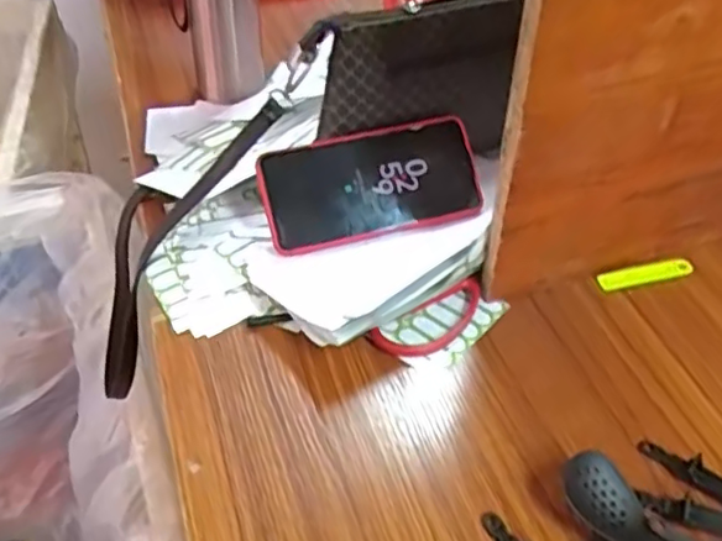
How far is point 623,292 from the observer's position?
1.776 ft

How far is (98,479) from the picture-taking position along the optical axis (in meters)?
0.669

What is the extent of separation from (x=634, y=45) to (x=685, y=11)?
0.117 ft

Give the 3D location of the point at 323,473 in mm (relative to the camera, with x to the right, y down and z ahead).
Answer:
(-22, 121, 427)

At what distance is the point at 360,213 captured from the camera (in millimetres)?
544

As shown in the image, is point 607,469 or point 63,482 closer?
point 607,469

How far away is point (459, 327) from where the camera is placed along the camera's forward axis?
19.79 inches

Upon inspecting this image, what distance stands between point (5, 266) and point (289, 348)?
1.922 ft

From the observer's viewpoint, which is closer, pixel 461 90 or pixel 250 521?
pixel 250 521

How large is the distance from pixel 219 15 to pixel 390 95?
0.230 metres

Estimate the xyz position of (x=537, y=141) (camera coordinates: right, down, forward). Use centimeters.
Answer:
(10.9, -8.0, 44.3)

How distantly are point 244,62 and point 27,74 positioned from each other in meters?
0.647

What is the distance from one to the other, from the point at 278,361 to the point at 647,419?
244mm

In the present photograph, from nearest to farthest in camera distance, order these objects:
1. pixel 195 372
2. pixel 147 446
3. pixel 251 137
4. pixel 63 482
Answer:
pixel 195 372
pixel 251 137
pixel 147 446
pixel 63 482

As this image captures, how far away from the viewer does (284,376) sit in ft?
1.564

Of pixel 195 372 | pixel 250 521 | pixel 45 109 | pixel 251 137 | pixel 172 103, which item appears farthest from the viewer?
pixel 45 109

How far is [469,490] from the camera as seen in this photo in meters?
0.418

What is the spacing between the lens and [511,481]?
0.425 m

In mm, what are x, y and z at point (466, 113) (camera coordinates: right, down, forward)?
(85, -126, 573)

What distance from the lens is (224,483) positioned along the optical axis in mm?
417

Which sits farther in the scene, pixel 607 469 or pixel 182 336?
pixel 182 336

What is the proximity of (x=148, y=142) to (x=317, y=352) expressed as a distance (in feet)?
0.967

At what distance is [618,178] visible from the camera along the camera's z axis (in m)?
0.490
